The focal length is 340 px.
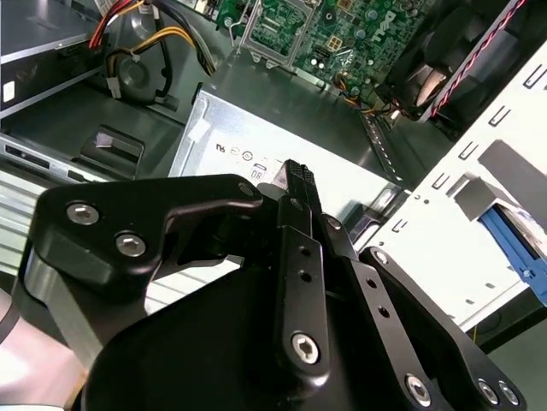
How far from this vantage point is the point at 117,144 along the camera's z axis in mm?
216

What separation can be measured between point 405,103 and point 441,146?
0.132ft

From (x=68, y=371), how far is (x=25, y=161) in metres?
0.300

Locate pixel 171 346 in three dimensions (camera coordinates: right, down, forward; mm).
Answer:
(-18, 26, 61)

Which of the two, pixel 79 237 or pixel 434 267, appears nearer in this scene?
pixel 79 237

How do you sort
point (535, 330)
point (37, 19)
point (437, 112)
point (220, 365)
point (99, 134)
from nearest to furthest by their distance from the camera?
point (220, 365) → point (437, 112) → point (99, 134) → point (37, 19) → point (535, 330)

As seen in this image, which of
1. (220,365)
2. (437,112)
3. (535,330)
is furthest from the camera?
(535,330)

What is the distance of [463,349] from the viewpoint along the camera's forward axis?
3.42 inches

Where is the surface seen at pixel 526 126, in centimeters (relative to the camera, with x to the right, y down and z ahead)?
(26.0, -7.9, 34.3)

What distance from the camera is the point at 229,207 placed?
0.341ft

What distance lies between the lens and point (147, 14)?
304 mm

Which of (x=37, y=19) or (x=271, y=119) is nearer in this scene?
(x=271, y=119)

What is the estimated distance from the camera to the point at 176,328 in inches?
2.55

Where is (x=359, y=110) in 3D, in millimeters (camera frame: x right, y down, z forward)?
(83, -89, 321)

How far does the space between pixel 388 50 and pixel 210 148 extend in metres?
0.196

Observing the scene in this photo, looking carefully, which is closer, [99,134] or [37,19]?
[99,134]

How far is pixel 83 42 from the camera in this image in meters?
0.268

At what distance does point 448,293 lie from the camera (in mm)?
493

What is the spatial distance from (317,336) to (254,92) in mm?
190

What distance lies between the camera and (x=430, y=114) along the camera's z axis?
0.615ft

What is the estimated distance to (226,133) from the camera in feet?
0.667

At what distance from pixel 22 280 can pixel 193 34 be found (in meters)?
0.268

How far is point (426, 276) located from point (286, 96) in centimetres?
35.5
